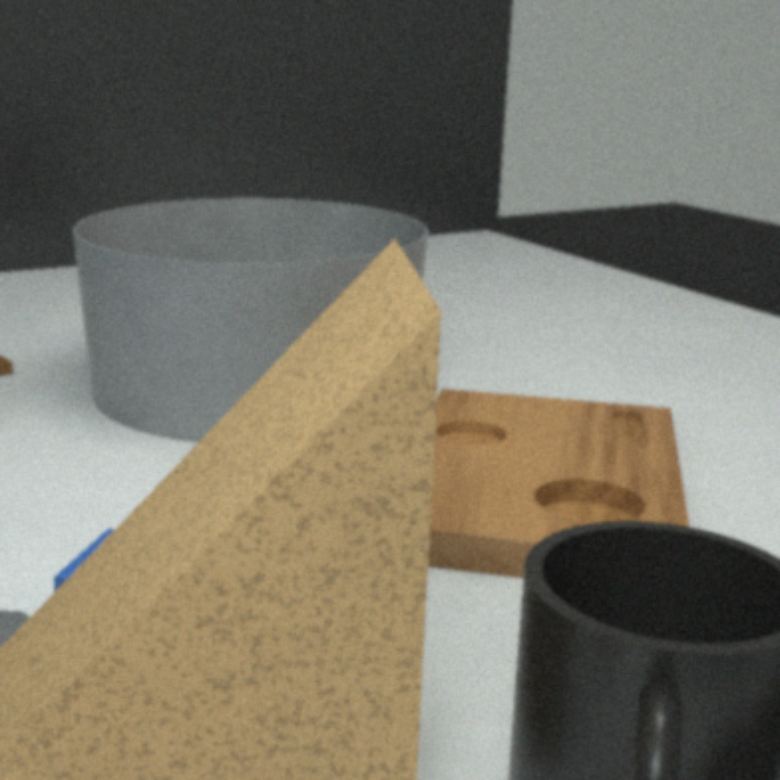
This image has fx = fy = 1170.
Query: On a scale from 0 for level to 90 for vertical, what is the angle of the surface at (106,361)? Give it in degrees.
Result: 86
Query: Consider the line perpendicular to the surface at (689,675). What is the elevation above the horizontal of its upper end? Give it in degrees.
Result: 0
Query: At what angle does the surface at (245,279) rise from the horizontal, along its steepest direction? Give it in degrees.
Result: 88
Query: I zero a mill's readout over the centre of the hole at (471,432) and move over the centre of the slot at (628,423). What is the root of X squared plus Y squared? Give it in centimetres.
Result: 8
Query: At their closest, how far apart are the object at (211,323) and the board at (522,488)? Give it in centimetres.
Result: 2
